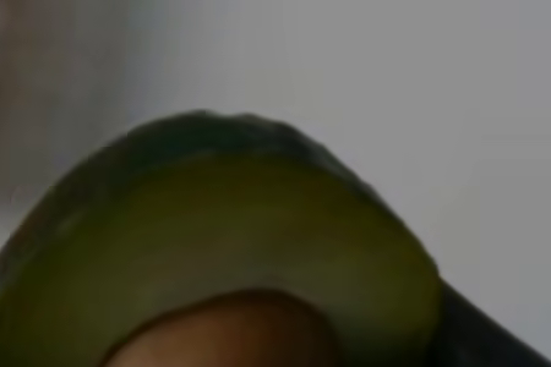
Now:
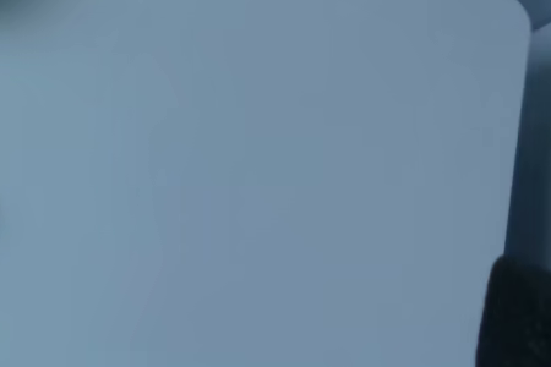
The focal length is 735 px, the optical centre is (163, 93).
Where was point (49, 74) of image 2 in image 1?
hidden
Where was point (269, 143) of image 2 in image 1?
out of view
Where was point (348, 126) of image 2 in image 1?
out of view
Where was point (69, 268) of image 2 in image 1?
out of view
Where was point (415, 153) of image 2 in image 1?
out of view
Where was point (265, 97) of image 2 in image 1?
out of view
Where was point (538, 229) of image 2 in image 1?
out of view
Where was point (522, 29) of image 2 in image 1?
out of view
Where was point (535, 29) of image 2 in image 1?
out of view
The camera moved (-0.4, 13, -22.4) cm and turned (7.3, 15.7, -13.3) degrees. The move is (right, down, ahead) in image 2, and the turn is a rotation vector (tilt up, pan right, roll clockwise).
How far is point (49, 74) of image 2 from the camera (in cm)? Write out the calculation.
Match in image 1: hidden, so can't triangulate
Depth ≈ 53.0 cm
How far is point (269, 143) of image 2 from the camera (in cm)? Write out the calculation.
Match in image 1: out of view, so can't triangulate
Depth ≈ 54.9 cm
